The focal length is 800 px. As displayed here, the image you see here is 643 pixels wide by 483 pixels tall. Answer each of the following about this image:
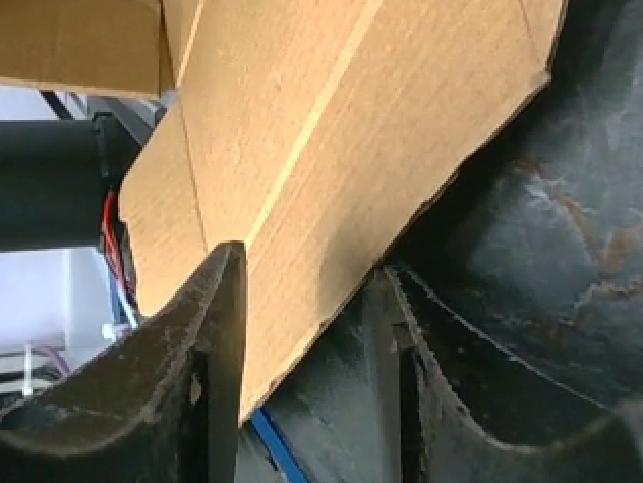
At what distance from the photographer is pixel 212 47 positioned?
0.248 meters

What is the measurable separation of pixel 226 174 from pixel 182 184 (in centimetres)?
5.0

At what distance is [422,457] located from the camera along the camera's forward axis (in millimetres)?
104

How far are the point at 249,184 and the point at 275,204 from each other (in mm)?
22

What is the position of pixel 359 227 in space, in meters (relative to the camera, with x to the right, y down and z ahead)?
(0.007, -0.003, 0.158)

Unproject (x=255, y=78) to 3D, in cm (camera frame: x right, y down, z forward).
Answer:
(-1.8, -4.4, 21.3)

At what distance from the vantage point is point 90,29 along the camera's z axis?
30.0 cm

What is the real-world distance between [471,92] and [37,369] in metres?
0.699

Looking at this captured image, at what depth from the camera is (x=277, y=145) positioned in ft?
0.656

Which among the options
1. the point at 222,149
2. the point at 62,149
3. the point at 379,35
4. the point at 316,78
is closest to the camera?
the point at 379,35

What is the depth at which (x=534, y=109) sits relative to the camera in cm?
11.1

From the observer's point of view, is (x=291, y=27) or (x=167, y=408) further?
(x=291, y=27)

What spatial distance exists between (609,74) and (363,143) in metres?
0.066

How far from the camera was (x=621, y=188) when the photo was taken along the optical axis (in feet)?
0.318

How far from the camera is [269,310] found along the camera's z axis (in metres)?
0.204

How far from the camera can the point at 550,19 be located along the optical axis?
0.100 m

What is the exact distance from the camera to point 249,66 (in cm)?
21.8

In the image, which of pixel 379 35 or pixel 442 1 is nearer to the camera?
pixel 442 1

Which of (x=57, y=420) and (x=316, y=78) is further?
(x=316, y=78)

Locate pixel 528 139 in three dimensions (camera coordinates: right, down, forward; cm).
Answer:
(2.9, -1.5, 11.3)

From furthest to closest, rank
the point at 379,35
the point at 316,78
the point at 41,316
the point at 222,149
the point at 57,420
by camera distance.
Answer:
the point at 41,316 > the point at 222,149 > the point at 316,78 > the point at 379,35 > the point at 57,420

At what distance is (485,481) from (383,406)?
7.4 centimetres
